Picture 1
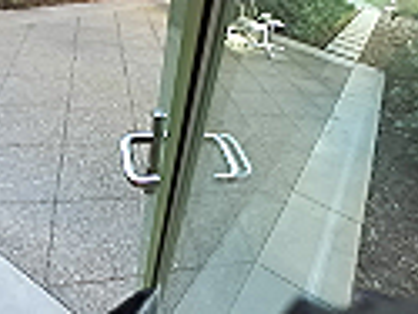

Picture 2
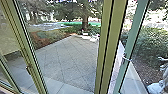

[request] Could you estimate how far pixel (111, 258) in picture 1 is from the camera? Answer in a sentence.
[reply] The photo places pixel (111, 258) in picture 1 at a depth of 1.37 m.
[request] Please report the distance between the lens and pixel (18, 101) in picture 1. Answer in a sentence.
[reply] Pixel (18, 101) in picture 1 appears at a camera distance of 1.80 m.
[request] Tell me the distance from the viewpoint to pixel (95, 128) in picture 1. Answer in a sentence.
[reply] Relative to the camera, pixel (95, 128) in picture 1 sits at a depth of 1.82 m.
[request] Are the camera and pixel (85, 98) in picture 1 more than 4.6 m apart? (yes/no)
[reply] No
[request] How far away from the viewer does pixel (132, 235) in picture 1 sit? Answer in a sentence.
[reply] Pixel (132, 235) in picture 1 lies at roughly 1.42 m from the camera.
